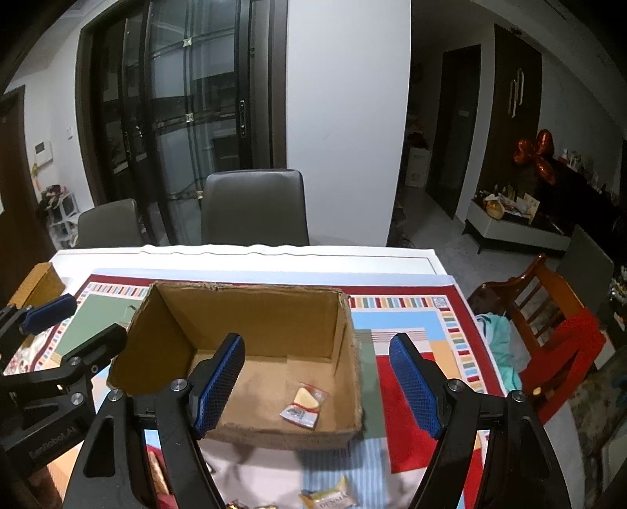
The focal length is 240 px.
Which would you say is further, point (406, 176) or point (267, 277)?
point (406, 176)

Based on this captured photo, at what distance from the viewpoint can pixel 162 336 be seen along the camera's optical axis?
25.4 centimetres

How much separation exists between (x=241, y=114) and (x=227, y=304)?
1.204 meters

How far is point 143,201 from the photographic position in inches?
55.89

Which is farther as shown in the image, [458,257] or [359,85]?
[458,257]

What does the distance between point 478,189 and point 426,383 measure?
2503mm

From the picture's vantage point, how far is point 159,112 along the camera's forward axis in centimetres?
99.4

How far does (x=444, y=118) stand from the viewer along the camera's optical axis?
2.320 metres

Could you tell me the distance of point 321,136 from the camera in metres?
1.055

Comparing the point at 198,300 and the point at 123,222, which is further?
the point at 123,222

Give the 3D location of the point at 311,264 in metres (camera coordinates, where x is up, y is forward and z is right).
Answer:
(0.012, 0.535, -0.012)

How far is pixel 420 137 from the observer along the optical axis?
9.269ft

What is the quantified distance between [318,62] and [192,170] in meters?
0.961

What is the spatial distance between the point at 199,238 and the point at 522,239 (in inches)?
111.43

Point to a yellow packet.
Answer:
(330,499)

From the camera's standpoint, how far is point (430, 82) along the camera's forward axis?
2.330m

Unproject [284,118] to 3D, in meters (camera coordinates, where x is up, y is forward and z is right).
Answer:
(0.737, 1.005, -0.159)

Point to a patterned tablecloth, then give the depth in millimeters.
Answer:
(407, 324), 401 millimeters

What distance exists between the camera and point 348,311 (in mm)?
229
